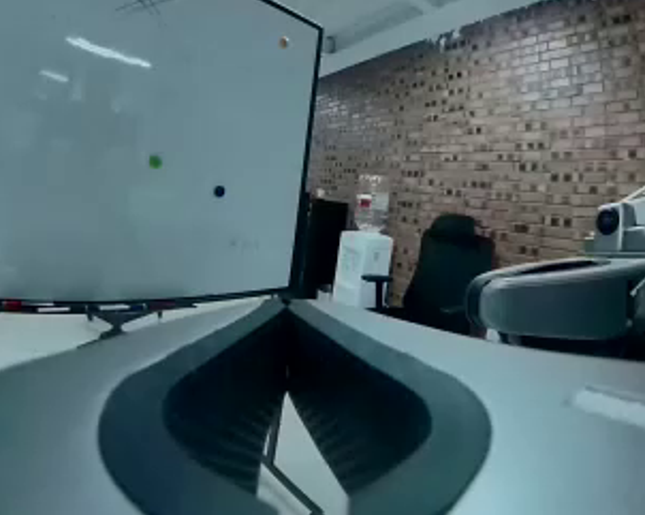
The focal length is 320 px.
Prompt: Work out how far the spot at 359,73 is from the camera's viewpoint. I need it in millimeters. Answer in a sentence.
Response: In camera coordinates, the spot at 359,73 has a depth of 2792 mm.

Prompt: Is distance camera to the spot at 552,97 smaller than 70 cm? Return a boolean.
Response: false

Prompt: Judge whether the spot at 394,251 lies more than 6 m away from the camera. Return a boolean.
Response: false

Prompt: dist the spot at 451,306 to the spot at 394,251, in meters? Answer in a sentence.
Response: In the real scene, the spot at 451,306 and the spot at 394,251 are separated by 0.769 m, point to point.

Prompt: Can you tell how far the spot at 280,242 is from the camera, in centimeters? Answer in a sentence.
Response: Relative to the camera, the spot at 280,242 sits at a depth of 100.4 cm.

